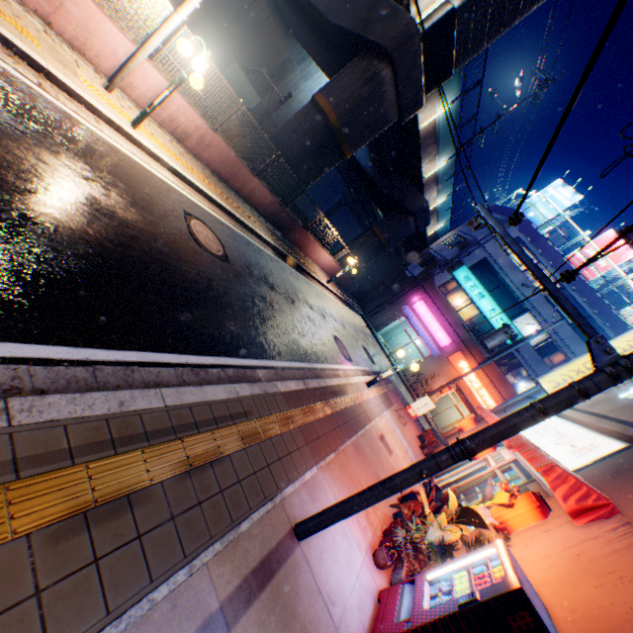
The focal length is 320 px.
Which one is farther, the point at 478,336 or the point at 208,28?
the point at 478,336

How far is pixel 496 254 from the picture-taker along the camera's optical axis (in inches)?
1064

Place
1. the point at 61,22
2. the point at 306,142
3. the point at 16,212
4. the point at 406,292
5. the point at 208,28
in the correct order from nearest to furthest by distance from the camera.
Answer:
the point at 16,212, the point at 61,22, the point at 306,142, the point at 208,28, the point at 406,292

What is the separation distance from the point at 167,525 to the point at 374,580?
3.99 m

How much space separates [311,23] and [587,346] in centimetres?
1956

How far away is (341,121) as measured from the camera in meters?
14.0

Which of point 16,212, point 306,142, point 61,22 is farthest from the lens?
point 306,142

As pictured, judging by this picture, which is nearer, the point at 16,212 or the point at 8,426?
the point at 8,426

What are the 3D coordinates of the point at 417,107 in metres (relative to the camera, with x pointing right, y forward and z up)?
(4.93, 15.40, 10.18)

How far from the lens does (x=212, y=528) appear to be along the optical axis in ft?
10.1

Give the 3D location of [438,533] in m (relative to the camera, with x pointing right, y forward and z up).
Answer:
(2.02, 5.23, -3.59)

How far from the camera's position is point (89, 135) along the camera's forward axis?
230 inches

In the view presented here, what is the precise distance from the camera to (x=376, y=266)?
5919 cm

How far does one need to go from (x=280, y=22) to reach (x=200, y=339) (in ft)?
70.9

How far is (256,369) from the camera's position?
6.16 meters

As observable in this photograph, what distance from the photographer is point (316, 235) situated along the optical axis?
4288 centimetres

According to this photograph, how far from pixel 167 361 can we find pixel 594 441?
34.7ft

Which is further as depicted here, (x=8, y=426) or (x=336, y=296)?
(x=336, y=296)

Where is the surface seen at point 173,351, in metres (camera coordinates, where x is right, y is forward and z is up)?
(-1.99, 4.42, -0.49)

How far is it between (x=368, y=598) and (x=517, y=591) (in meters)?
2.14

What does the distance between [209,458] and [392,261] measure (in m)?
58.0

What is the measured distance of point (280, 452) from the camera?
4840mm

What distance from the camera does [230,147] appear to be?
34.9ft
